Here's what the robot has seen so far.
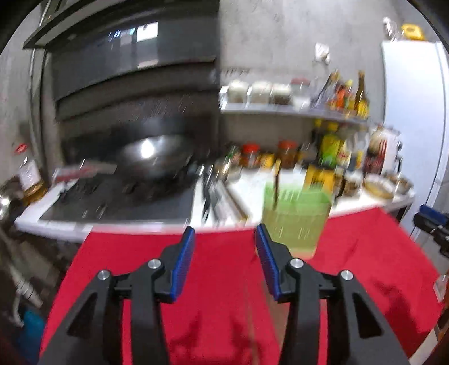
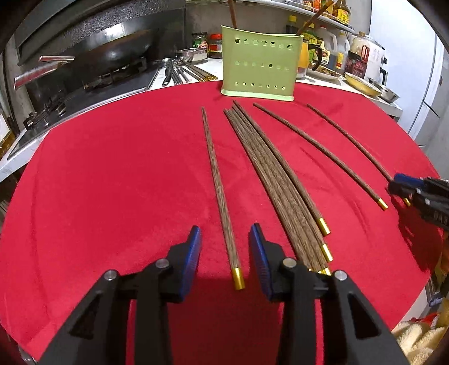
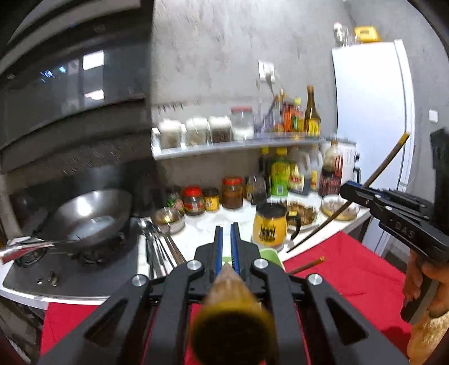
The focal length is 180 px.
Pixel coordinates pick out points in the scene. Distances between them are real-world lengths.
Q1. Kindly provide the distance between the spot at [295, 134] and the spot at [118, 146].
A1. 74.2 cm

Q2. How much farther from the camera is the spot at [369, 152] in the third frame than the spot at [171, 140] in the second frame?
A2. 52.7 cm

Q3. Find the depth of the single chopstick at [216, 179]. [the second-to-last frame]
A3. 16.0 cm

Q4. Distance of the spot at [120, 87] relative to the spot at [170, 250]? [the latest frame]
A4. 58.5 cm

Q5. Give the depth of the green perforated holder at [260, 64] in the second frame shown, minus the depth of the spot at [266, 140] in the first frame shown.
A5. -54.5 cm

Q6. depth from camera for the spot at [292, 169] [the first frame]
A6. 78.5 cm

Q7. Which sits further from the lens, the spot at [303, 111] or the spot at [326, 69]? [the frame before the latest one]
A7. The spot at [326, 69]

